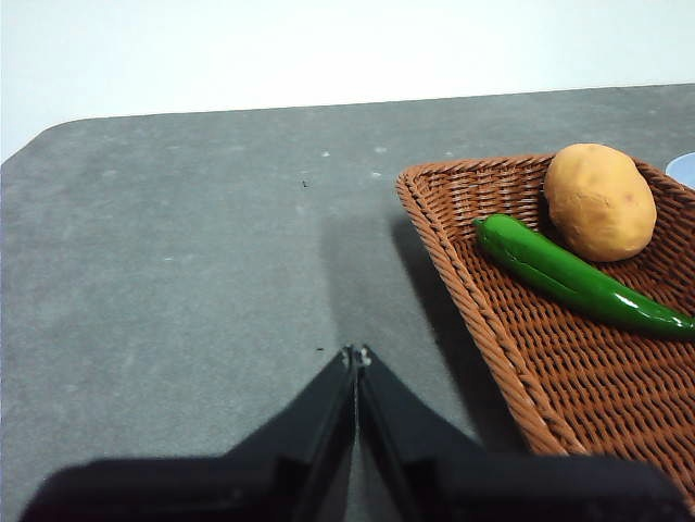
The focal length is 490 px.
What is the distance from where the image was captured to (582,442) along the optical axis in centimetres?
23.3

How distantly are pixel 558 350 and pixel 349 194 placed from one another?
0.267 m

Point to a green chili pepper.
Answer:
(576, 277)

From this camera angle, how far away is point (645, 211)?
12.99 inches

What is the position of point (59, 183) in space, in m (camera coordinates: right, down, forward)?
(-0.313, -0.083, 0.523)

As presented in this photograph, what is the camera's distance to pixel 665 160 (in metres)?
0.542

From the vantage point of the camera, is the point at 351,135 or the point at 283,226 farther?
the point at 351,135

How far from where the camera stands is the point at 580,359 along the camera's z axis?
0.278 meters

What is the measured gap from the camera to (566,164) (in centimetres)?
35.8

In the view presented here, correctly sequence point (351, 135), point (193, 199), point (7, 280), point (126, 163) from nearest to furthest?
1. point (7, 280)
2. point (193, 199)
3. point (126, 163)
4. point (351, 135)

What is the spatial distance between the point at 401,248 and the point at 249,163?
243 millimetres

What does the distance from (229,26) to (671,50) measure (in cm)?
67.1

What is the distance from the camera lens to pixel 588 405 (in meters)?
0.252

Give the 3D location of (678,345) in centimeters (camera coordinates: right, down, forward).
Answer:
(18.5, 4.8, 28.4)

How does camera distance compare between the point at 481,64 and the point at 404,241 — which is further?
the point at 481,64

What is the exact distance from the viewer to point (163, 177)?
0.530 m

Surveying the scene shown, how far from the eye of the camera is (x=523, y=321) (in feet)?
1.000

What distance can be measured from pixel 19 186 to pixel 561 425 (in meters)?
0.563
